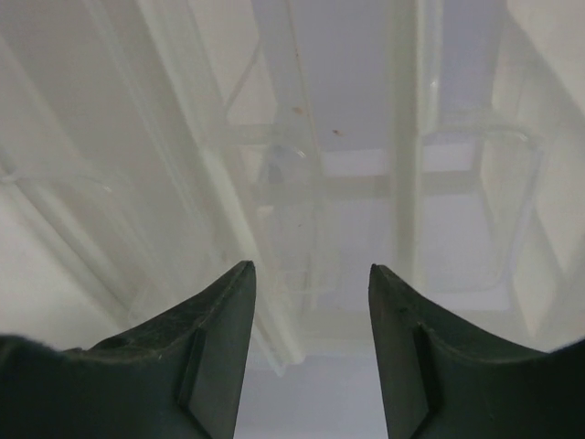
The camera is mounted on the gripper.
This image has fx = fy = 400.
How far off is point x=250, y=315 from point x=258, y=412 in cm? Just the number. 23.4
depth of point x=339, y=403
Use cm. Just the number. 33.2
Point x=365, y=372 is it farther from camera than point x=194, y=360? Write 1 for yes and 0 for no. 1
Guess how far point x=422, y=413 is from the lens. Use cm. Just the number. 6.9
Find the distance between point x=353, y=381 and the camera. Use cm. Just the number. 34.2
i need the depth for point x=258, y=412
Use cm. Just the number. 33.4
